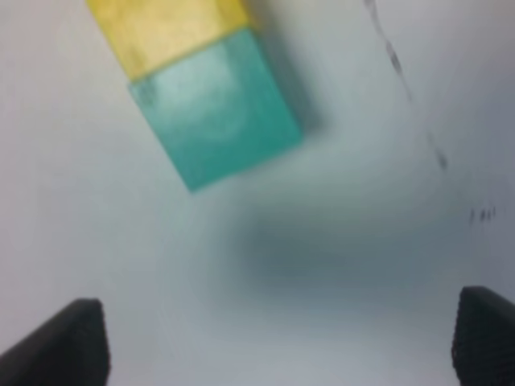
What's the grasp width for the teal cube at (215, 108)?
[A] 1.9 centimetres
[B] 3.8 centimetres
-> B
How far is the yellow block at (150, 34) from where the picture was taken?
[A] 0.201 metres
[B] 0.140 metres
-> B
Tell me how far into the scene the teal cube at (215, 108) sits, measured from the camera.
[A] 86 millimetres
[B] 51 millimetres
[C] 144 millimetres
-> C
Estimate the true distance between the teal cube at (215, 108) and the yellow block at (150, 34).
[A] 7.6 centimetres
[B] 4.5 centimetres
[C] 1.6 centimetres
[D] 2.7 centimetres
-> D
